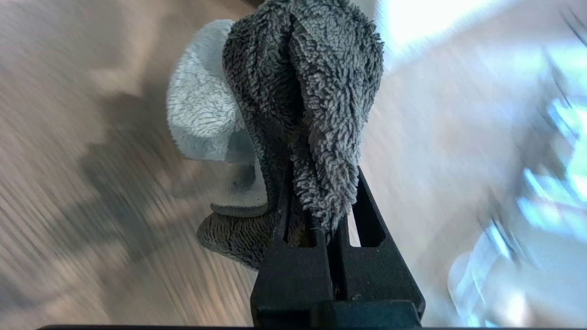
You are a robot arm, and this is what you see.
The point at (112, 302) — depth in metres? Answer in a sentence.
It's roughly 0.268m from the lens.
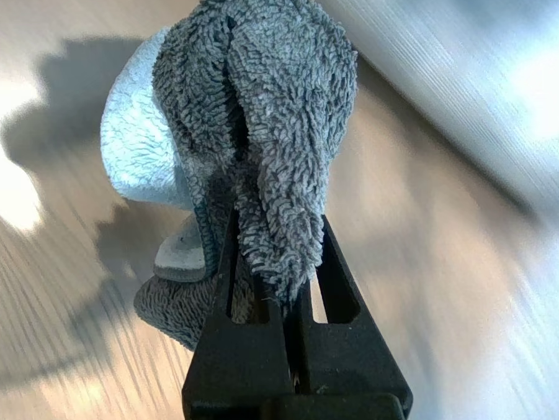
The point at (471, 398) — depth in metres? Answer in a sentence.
It's roughly 0.503m from the lens.
